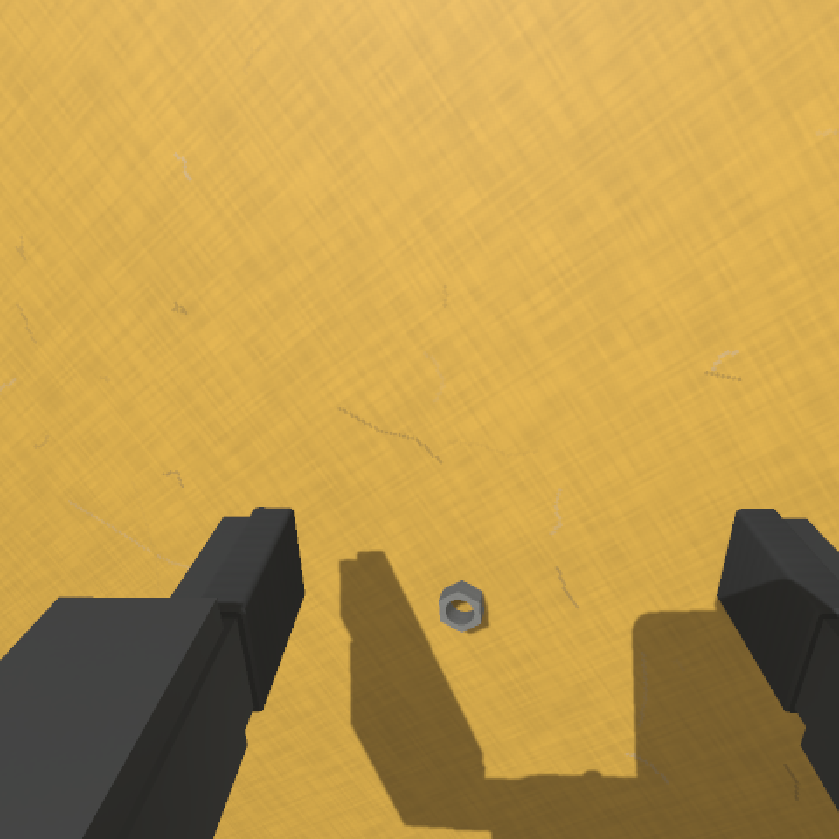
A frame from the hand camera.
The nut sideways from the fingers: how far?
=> 1.0 centimeters left
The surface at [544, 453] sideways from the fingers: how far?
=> 0.8 centimeters right
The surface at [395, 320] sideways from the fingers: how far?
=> 2.4 centimeters left
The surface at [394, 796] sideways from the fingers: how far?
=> 2.9 centimeters left
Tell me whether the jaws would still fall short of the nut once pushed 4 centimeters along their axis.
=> no
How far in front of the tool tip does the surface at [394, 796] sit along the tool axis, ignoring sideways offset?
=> 1.6 centimeters
